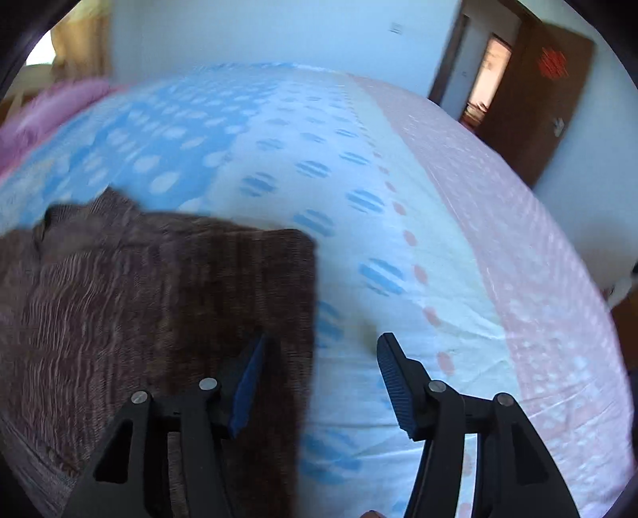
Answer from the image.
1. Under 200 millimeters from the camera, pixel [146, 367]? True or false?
True.
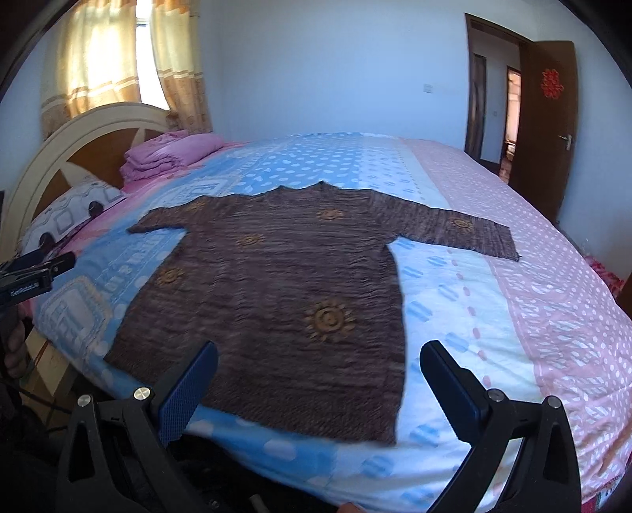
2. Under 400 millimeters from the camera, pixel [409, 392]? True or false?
True.
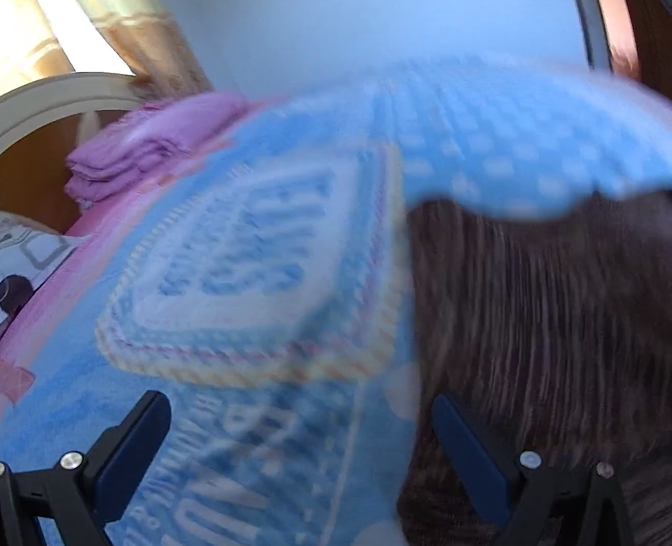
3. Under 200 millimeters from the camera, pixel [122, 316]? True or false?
False.
